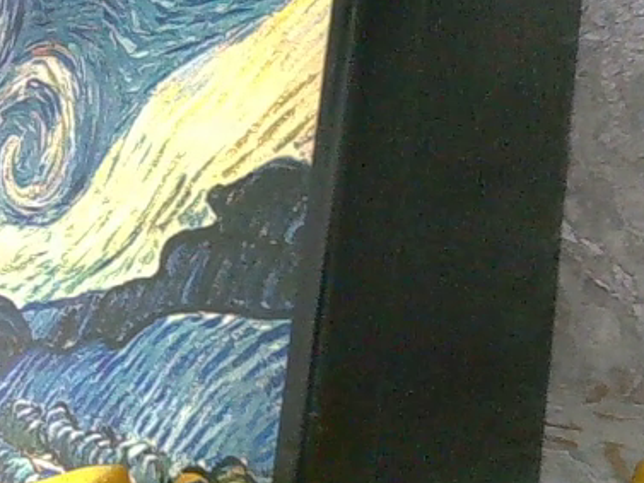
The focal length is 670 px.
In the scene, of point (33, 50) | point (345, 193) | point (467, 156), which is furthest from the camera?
point (33, 50)

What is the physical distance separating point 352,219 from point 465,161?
3.2 cm

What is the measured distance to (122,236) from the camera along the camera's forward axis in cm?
10.9

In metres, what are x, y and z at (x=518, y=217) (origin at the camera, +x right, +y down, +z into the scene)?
(0.038, -0.005, 0.127)

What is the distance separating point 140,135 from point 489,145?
0.06m

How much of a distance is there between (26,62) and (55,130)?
0.02 meters

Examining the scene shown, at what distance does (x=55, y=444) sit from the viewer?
0.364 feet

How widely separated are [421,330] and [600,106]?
0.08m

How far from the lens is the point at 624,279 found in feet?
0.45

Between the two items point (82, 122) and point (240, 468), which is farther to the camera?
point (82, 122)

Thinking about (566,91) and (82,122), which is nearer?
(82,122)

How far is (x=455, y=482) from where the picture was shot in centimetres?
10.9

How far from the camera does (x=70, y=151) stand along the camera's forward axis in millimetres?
123

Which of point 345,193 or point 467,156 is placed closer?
point 345,193

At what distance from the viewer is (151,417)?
0.320 feet

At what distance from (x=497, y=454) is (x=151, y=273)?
7.0 centimetres

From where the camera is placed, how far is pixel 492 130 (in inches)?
4.58

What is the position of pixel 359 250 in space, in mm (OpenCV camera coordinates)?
(5, 1, 87)

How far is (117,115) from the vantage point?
0.12 m

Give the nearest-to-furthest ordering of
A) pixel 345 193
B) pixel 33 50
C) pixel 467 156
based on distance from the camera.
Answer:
pixel 345 193 < pixel 467 156 < pixel 33 50

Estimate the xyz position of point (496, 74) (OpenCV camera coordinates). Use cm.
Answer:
(3.1, -3.0, 11.6)

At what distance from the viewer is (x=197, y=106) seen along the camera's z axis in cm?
10.3

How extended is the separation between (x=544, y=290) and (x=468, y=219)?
3.9cm
